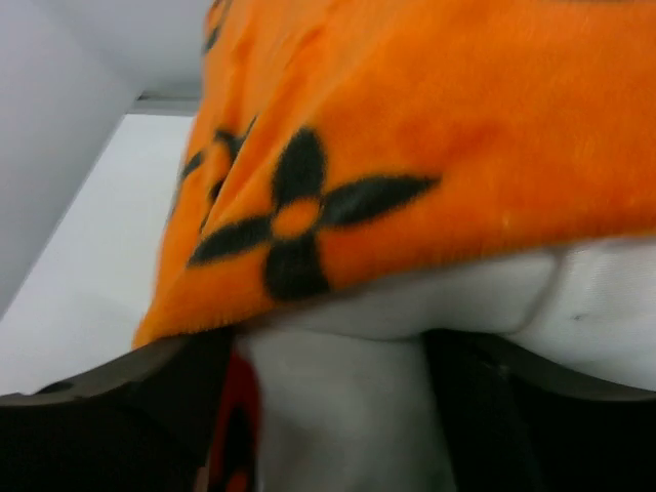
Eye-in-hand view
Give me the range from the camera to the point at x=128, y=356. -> 9.5 cm
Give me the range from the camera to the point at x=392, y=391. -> 11.1 cm
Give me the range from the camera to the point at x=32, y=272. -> 47.9 cm
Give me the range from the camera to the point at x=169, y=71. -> 51.6 cm
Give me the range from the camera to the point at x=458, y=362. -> 10.6 cm
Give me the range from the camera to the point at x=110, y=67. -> 57.3 cm
